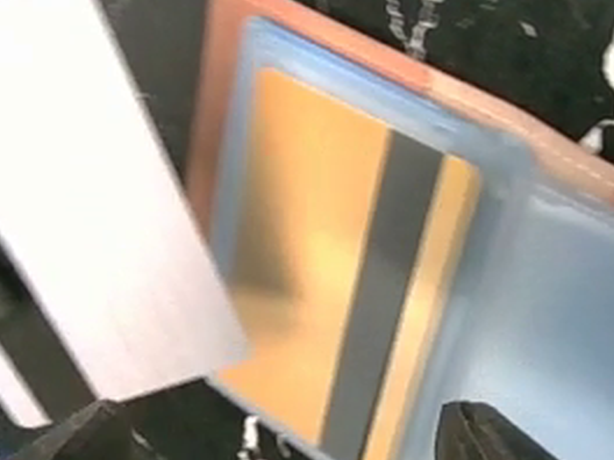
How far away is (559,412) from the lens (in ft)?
0.558

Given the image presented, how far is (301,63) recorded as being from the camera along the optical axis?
0.189 metres

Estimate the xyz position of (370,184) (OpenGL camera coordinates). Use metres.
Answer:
(0.013, 0.009, -0.184)

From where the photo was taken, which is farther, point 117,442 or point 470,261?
point 470,261

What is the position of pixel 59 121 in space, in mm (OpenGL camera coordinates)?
(-42, 18, -160)

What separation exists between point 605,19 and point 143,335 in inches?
4.12

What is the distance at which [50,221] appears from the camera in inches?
6.67

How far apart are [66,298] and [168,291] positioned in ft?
0.064

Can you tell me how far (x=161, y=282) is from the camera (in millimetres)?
179

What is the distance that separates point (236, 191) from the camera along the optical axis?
213mm

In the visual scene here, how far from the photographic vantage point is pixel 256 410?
230 mm

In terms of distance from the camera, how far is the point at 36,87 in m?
0.156

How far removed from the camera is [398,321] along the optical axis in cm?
19.0

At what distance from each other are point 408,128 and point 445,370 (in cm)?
5.0

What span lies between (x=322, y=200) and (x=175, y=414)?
0.374ft

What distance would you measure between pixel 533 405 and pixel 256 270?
73 millimetres

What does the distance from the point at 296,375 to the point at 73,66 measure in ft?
0.308

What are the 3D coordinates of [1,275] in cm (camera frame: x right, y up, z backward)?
(-5.8, -0.9, -17.4)

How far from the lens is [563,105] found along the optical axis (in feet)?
0.538

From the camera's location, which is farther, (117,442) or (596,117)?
(596,117)
